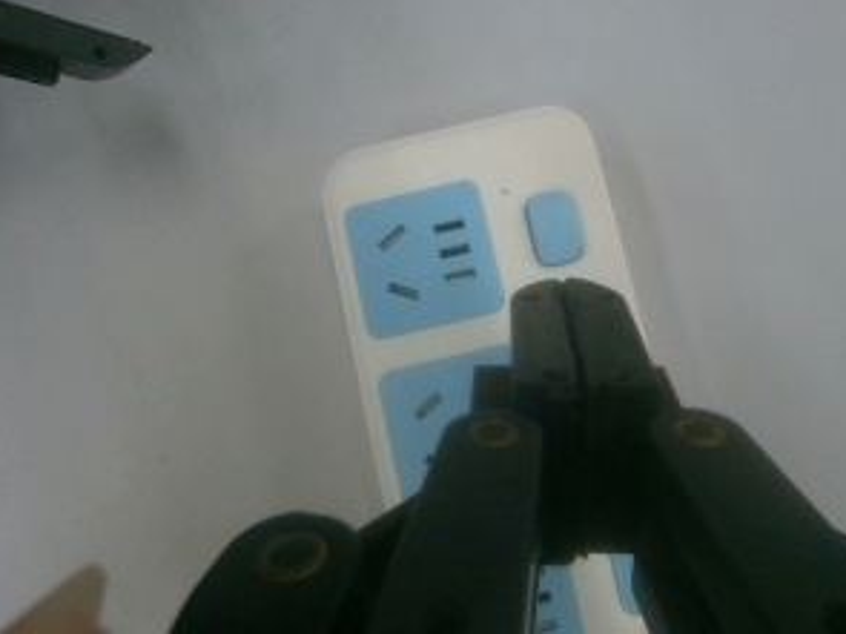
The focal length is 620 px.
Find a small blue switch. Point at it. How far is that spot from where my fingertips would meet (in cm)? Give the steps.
Where the fingertips would meet: pixel (555, 337), depth ~ 11.2 cm
Small blue switch: pixel (554, 228), depth ~ 15.4 cm
Forward = object depth - fingertip depth = 15.4 - 11.2 = 4.2 cm
Right of the fingertips ~ 0.3 cm
Down from the fingertips ~ -2.4 cm
Total distance = sqrt(forward**2 + right**2 + down**2) = sqrt(4.2**2 + 0.3**2 + (-2.4)**2) = 4.8 cm
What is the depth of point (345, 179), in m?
0.156
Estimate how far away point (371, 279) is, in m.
0.153
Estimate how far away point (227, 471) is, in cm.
17.5
